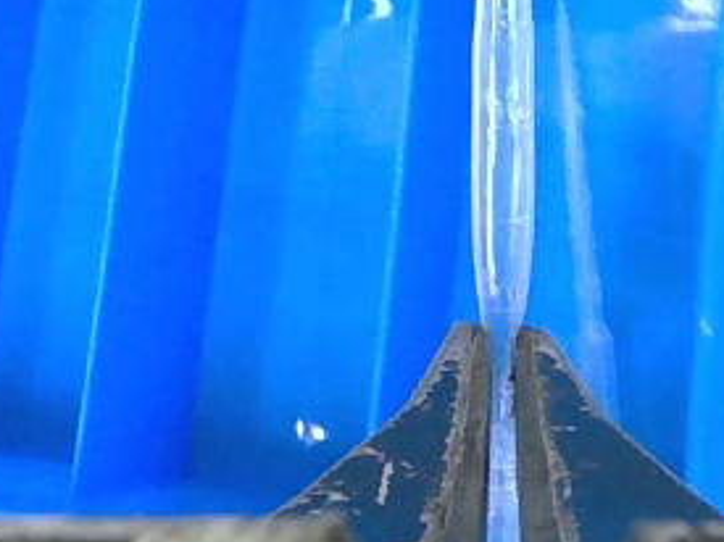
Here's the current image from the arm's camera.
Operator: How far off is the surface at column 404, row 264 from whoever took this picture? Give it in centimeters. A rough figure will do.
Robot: 27 centimeters
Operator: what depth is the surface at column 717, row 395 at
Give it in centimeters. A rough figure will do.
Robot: 21 centimeters
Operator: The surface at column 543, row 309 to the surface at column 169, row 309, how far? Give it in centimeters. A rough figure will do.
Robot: 11 centimeters
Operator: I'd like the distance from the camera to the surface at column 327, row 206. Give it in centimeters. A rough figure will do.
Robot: 34 centimeters
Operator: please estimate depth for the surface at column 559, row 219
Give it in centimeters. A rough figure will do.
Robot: 31 centimeters
